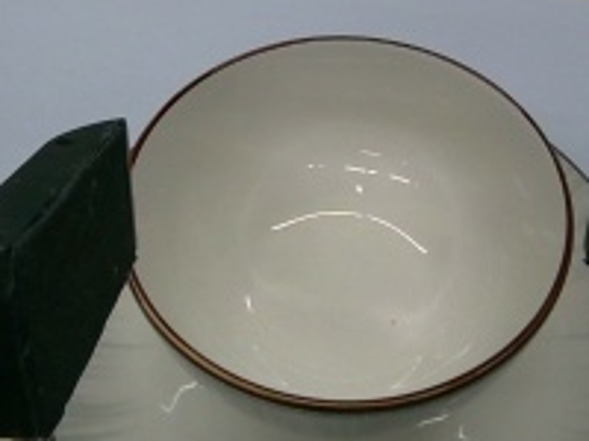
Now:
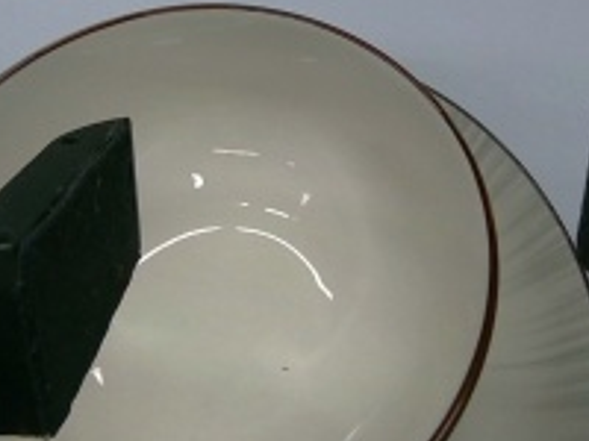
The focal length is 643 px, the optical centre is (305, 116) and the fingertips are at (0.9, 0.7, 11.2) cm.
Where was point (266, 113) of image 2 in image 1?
[385, 120]
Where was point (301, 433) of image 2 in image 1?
[407, 372]
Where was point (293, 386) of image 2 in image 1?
[399, 336]
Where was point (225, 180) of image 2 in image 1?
[343, 175]
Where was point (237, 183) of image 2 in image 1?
[353, 178]
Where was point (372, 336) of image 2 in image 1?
[466, 299]
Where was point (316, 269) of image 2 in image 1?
[421, 247]
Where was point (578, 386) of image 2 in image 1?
out of view
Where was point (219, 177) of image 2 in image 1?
[339, 173]
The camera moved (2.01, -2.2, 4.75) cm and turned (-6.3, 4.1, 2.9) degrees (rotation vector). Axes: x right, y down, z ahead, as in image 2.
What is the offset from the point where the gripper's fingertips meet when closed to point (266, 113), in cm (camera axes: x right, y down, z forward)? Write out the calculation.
Match in image 1: (385, 120)
Lens distortion: small
Without the rotation = (385, 120) rotated by (6.3, -4.1, -2.9) degrees = (337, 46)
Shift in x = 337 - 266 = 71 px
Pixels from centre = 337 - 305 = 32 px
Depth = (focal length * move right - pixels from centre * move ahead) / shift = (643 * 2.01 - 32 * 4.75) / 71 = (1292.43 - 152) / 71 = 1140.43 / 71 = 16.1 cm
Right of the camera = (x - centre x) * depth / focal length = (266 - 305) * 16.1 / 643 = -1.0 cm
Down from the camera = (y - centre y) * depth / focal length = (113 - 116) * 16.1 / 643 = -0.1 cm
From the fingertips = (right, down, depth) - fingertips = (-1.0, -0.1, 16.1) - (0.9, 0.7, 11.2) = (-1.9, -0.8, 4.9) cm
Would closing now pinch that exact spot? no
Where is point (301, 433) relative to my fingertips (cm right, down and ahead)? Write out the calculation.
Match in image 1: (407, 372)
Lens distortion: small
Without the rotation = (407, 372) rotated by (6.3, -4.1, -2.9) degrees = (368, 287)
Shift in y = 287 - 433 = -146 px
Pixels from centre = 287 - 116 = 171 px
Depth = (focal length * move down - pixels from centre * move ahead) / shift = (643 * (-2.2) - 171 * 4.75) / (-146) = (-1414.6 - 812.25) / (-146) = -2226.85 / (-146) = 15.3 cm
Right of the camera = (x - centre x) * depth / focal length = (301 - 305) * 15.3 / 643 = -0.1 cm
Down from the camera = (y - centre y) * depth / focal length = (433 - 116) * 15.3 / 643 = 7.5 cm
From the fingertips = (right, down, depth) - fingertips = (-0.1, 7.5, 15.3) - (0.9, 0.7, 11.2) = (-1.0, 6.8, 4.1) cm
Would closing now pinch that exact spot? no
